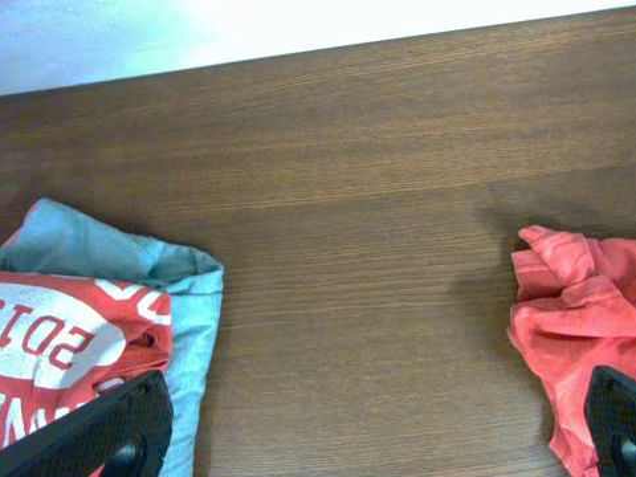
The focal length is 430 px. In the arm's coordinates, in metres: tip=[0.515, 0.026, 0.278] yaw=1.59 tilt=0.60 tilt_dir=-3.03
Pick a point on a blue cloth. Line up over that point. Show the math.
Blue cloth: pixel (66, 244)
Spot straight below the gripper: (403, 324)
Error right in the picture ≈ -0.283 m
Error up in the picture ≈ 0.066 m
Picture right, in the arm's axes = (cos(yaw), sin(yaw)) = (cos(1.59), sin(1.59)) = (-0.019, 1.000)
Picture up, in the arm's axes = (-sin(yaw), cos(yaw)) = (-1.000, -0.019)
Move = error right × picture right + error up × picture up = -0.283 × (-0.019, 1.000) + 0.066 × (-1.000, -0.019) = (-0.061, -0.284) m
Goal = tip + move = (0.515, 0.026) + (-0.061, -0.284) = (0.454, -0.258) m
Distance to move = √((-0.061)² + (-0.284)²) = 0.290 m
Lined up to begin with (within 0.02 m)? 0.290 ≥ 0.02, so no
